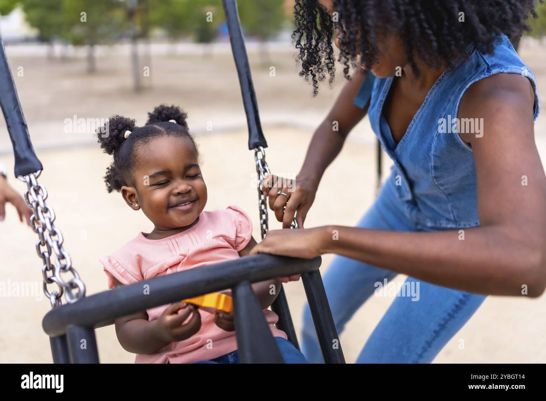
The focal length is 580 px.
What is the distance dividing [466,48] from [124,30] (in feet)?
37.2

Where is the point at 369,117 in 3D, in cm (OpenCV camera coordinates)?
(26, -23, 159)

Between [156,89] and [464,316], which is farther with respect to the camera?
[156,89]

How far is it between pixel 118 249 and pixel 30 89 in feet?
34.1

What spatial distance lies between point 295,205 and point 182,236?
279mm

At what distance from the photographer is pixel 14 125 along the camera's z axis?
1.17m

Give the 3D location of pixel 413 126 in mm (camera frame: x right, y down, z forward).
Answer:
(325, -171, 1344)

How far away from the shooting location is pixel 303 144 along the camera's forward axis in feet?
19.1

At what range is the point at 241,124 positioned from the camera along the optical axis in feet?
22.1

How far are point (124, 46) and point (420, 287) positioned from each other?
21.4 metres

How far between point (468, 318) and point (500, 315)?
4.40 ft

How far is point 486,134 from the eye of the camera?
103 cm

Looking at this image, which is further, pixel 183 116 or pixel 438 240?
pixel 183 116

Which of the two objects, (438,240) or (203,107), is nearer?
(438,240)

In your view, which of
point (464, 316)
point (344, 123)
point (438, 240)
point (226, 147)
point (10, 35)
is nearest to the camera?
point (438, 240)

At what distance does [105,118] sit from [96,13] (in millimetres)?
4087

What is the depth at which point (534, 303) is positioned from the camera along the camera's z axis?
9.19 ft

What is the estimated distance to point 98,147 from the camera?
5738mm

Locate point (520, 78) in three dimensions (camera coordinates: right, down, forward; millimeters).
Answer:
(469, -232, 1104)

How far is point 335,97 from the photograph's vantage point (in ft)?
30.2

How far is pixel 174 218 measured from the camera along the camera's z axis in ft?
4.47

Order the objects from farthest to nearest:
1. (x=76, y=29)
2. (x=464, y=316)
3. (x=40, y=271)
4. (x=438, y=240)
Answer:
(x=76, y=29), (x=40, y=271), (x=464, y=316), (x=438, y=240)

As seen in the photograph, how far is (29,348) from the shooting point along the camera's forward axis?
2.47 m
